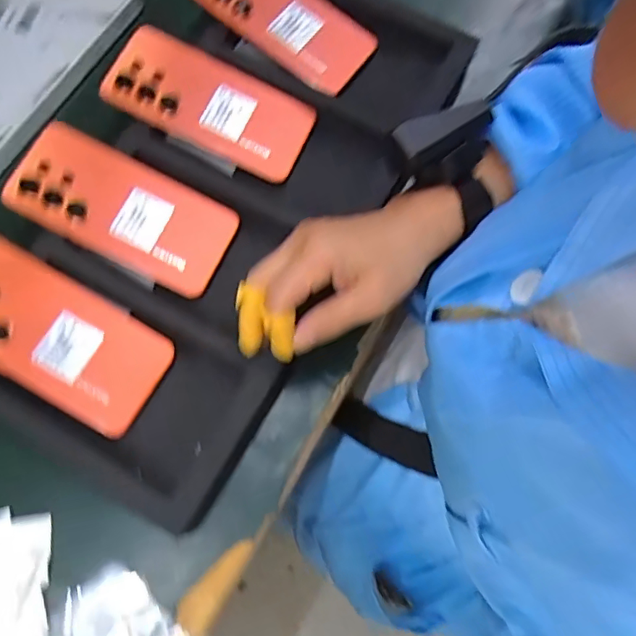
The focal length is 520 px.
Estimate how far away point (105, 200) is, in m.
0.407
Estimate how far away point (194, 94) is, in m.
0.441
